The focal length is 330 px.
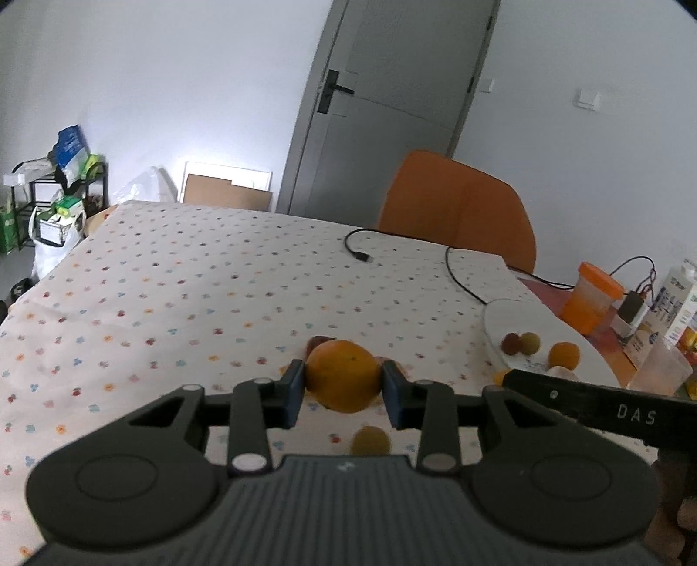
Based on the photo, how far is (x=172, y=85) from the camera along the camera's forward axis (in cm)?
120.4

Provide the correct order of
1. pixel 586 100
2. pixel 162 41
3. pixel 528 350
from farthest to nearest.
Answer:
1. pixel 162 41
2. pixel 586 100
3. pixel 528 350

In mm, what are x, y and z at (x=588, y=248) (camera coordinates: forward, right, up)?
(865, 818, 142)

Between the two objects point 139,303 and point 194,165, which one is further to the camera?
point 194,165

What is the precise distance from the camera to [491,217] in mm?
797

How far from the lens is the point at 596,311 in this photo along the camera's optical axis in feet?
1.45

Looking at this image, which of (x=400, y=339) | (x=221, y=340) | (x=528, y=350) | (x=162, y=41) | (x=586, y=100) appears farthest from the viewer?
(x=162, y=41)

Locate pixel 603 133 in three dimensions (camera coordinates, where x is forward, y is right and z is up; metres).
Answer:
(0.755, 0.894, 0.547)

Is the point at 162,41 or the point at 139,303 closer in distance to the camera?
the point at 139,303

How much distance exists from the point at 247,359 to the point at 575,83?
1436 millimetres

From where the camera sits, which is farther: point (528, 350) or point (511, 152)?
point (511, 152)

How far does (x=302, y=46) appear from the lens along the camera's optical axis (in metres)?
1.25

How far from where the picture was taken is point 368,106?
4.820ft

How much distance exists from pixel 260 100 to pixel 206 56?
0.39 metres

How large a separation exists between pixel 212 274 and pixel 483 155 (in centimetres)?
155.2

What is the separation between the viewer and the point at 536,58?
1.01 meters

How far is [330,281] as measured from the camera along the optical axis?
14.28 inches

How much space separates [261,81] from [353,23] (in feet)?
1.81

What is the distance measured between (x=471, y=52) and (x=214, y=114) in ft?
4.73

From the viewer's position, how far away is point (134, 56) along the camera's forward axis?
3.425 ft

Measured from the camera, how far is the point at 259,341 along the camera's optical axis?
25.3 cm

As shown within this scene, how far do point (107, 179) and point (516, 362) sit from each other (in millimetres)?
1956

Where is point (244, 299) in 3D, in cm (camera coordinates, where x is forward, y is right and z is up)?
(29.3, -9.5, -0.8)
